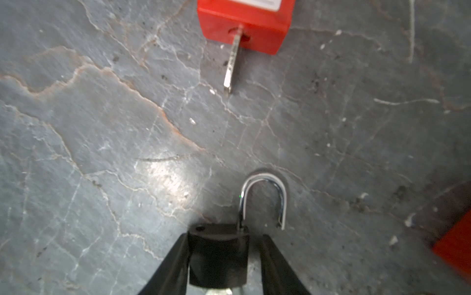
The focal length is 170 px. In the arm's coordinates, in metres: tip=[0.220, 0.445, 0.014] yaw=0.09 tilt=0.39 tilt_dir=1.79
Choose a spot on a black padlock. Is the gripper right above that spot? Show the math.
Black padlock: at (219, 257)
Spot straight below the gripper: (223, 241)
Offset right in the picture ~ -0.001 m
Offset up in the picture ~ 0.000 m
Picture right, in the arm's axes = (cos(yaw), sin(yaw)) = (cos(0.09), sin(0.09)) = (0.996, 0.090)
Picture up, in the arm's axes = (-sin(yaw), cos(yaw)) = (-0.090, 0.996)
Move = offset right * picture right + offset up * picture up = -0.001 * (0.996, 0.090) + 0.000 * (-0.090, 0.996) = (-0.001, 0.000) m
Goal = tip + move = (0.220, 0.445) + (-0.001, 0.000) = (0.219, 0.445) m
Length of the move = sqrt((-0.001)**2 + 0.000**2) = 0.001 m
Lined up (within 0.02 m)? 0.001 < 0.02, so yes
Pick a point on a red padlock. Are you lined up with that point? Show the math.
Red padlock: at (244, 22)
Spot straight below the gripper: (223, 241)
Offset right in the picture ~ 0.010 m
Offset up in the picture ~ 0.100 m
Picture right, in the arm's axes = (cos(yaw), sin(yaw)) = (cos(0.09), sin(0.09)) = (0.996, 0.090)
Picture up, in the arm's axes = (-sin(yaw), cos(yaw)) = (-0.090, 0.996)
Move = offset right * picture right + offset up * picture up = 0.010 * (0.996, 0.090) + 0.100 * (-0.090, 0.996) = (0.001, 0.101) m
Goal = tip + move = (0.220, 0.445) + (0.001, 0.101) = (0.221, 0.546) m
Length of the move = sqrt(0.001**2 + 0.101**2) = 0.101 m
Lined up (within 0.02 m)? 0.101 >= 0.02, so no
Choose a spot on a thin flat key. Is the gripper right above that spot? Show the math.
Thin flat key: at (233, 61)
Spot straight below the gripper: (223, 241)
Offset right in the picture ~ 0.006 m
Offset up in the picture ~ 0.085 m
Picture right, in the arm's axes = (cos(yaw), sin(yaw)) = (cos(0.09), sin(0.09)) = (0.996, 0.090)
Picture up, in the arm's axes = (-sin(yaw), cos(yaw)) = (-0.090, 0.996)
Move = offset right * picture right + offset up * picture up = 0.006 * (0.996, 0.090) + 0.085 * (-0.090, 0.996) = (-0.002, 0.085) m
Goal = tip + move = (0.220, 0.445) + (-0.002, 0.085) = (0.218, 0.530) m
Length of the move = sqrt((-0.002)**2 + 0.085**2) = 0.085 m
Lined up (within 0.02 m)? 0.085 >= 0.02, so no
